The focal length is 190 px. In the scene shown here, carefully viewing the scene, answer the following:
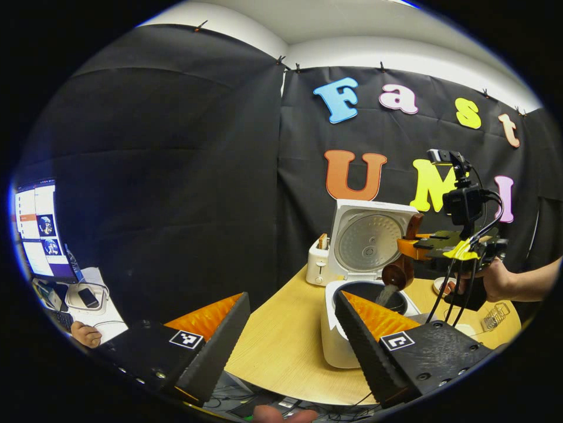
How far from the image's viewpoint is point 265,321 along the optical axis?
43.8 cm

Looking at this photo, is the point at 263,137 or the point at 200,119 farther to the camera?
the point at 263,137

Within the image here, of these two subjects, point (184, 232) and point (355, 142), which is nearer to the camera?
point (184, 232)

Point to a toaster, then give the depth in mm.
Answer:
(317, 264), 645 mm

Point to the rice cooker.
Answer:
(339, 341)

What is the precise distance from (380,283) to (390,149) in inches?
27.92

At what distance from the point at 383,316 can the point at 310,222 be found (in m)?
0.860

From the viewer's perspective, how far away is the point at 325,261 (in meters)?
0.624

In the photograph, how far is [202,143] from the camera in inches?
25.51

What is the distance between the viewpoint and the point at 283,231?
101.9cm

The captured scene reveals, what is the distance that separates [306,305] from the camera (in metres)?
0.527

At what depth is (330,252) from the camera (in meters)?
0.442

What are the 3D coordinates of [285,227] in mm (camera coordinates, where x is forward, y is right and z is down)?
(1013, 20, 96)

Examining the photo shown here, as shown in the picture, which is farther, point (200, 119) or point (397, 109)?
point (397, 109)

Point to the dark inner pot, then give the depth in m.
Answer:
[368, 289], 0.437 m

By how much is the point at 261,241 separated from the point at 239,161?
0.462 meters

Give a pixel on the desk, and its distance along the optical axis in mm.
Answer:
[284,346], 343 mm

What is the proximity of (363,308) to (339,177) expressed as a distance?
846 mm

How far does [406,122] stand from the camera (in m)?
0.687

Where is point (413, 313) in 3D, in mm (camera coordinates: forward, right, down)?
(276, 285, 258)

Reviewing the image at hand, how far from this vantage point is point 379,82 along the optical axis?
27.35 inches
